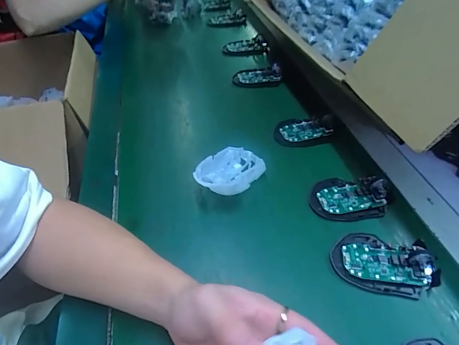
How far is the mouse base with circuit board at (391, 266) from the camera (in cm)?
36.2
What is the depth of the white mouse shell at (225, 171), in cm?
45.8
